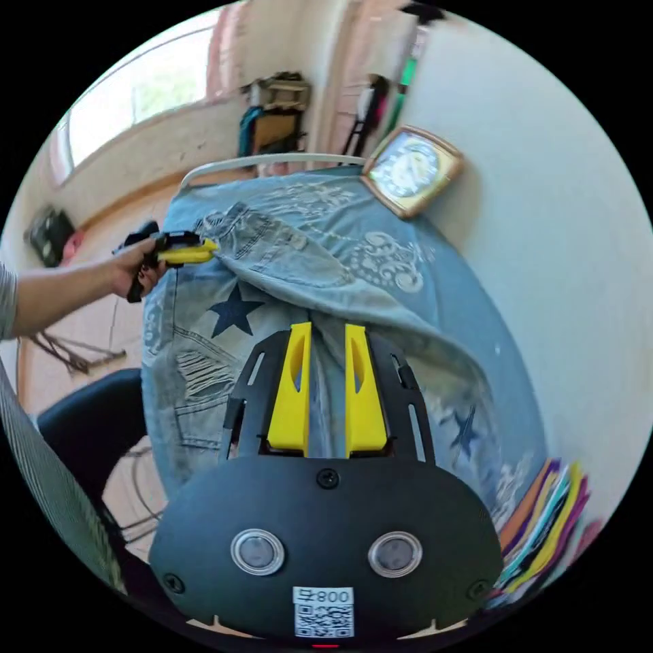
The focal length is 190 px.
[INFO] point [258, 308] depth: 378 millimetres
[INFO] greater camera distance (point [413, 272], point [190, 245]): point [413, 272]
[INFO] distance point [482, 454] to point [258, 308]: 644 millimetres
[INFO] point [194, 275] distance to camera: 380 millimetres
